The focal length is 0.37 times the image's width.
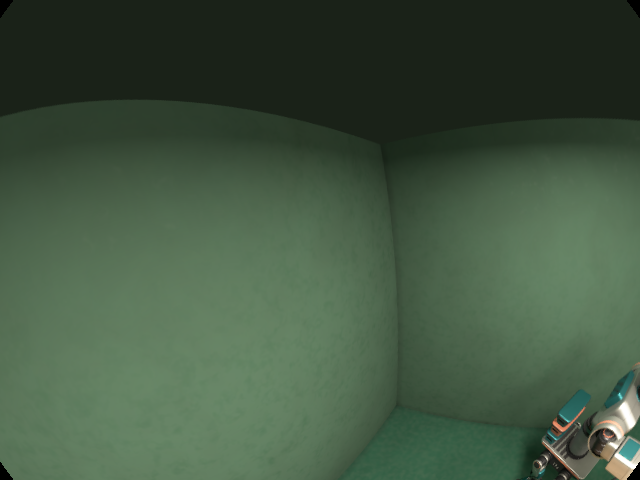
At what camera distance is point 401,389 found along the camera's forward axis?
1849 millimetres

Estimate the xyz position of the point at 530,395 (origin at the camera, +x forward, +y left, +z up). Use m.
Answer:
(1.027, -1.687, -1.247)

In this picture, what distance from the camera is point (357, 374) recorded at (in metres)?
1.31

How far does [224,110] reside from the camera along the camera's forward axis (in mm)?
687

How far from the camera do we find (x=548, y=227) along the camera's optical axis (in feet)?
3.10

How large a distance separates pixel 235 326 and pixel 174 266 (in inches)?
11.40

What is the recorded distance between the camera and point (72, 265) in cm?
34.5

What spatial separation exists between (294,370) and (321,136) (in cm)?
110.1

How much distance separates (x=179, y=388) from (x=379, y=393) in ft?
5.23

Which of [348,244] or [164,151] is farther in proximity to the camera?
[348,244]

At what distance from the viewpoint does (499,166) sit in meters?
1.09

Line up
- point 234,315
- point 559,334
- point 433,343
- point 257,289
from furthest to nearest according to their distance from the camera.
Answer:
point 433,343
point 559,334
point 257,289
point 234,315

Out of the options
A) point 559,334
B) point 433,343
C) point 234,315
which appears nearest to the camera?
point 234,315

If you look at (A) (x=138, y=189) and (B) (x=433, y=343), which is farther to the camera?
(B) (x=433, y=343)

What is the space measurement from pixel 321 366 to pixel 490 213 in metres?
1.33

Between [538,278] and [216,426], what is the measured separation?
1870 mm

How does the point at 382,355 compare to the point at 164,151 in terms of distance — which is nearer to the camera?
the point at 164,151

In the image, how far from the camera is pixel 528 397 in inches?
40.84

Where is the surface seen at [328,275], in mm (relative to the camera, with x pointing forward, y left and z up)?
(1100, -40, -168)

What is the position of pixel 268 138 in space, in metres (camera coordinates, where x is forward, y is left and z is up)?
(0.839, 0.200, 0.394)

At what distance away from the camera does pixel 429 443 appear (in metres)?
1.32

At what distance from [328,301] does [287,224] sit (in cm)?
43.4

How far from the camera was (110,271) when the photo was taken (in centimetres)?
43.1
